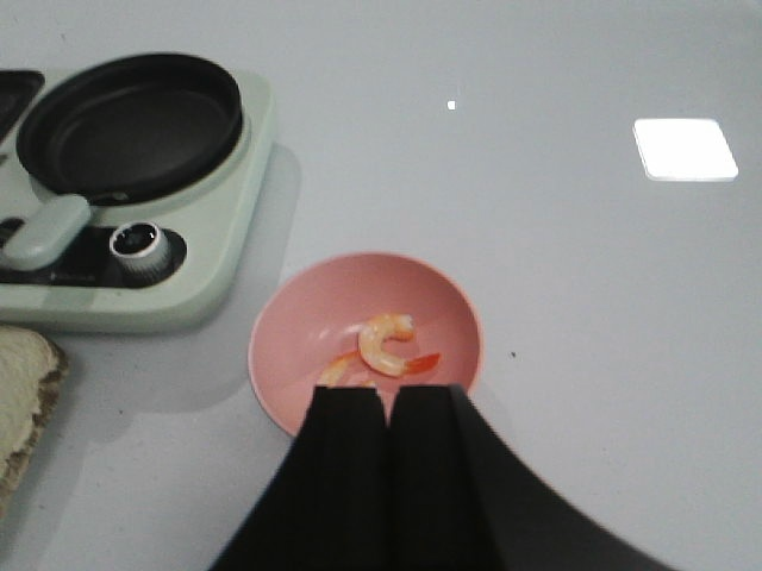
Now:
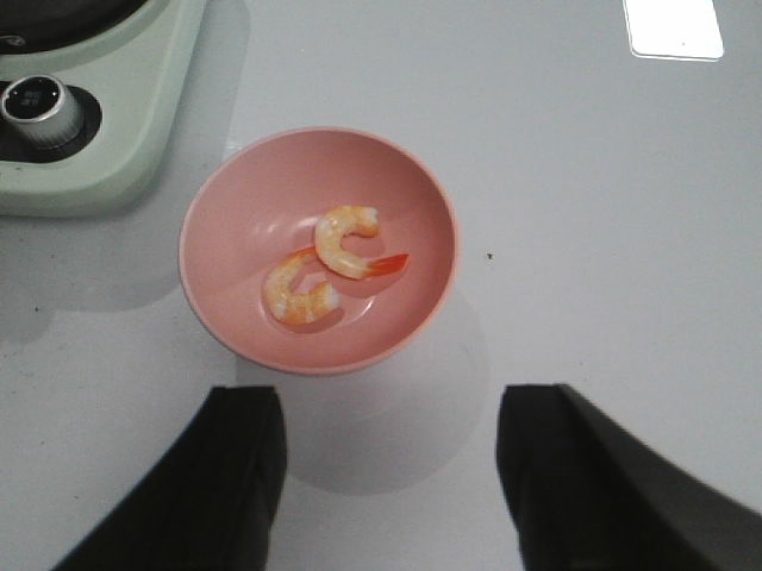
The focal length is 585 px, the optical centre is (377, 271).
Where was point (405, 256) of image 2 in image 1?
[437, 355]
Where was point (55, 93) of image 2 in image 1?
[152, 234]
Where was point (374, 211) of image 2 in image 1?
[409, 318]
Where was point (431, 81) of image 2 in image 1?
[453, 210]
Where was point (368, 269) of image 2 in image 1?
[405, 367]
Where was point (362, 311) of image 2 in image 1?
hidden
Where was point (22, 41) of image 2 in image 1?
[125, 196]
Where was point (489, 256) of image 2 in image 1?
[513, 354]
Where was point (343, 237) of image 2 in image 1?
[383, 341]
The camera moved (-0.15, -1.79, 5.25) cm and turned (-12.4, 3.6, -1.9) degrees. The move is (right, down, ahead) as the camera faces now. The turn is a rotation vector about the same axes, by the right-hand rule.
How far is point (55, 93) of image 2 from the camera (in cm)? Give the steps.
Same point in image 1: (152, 234)
Lens distortion: small
With the camera's turn undone = (152, 234) rotated by (12.4, -3.6, 1.9) degrees = (102, 91)
Shift in x = 102 - 55 = 47 px
Pixels from centre = 102 - 377 = -275 px
Depth = (focal length * move right - pixels from centre * move ahead) / shift = (585 * (-0.15) - (-275) * 5.25) / 47 = (-87.75 - (-1443.75)) / 47 = 1356 / 47 = 28.9 cm
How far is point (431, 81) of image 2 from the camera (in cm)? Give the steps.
Same point in image 1: (453, 210)
Lens distortion: small
With the camera's turn undone = (453, 210) rotated by (12.4, -3.6, 1.9) degrees = (423, 80)
Shift in x = 423 - 431 = -8 px, too small to triangulate
Estimated depth: about 40.3 cm
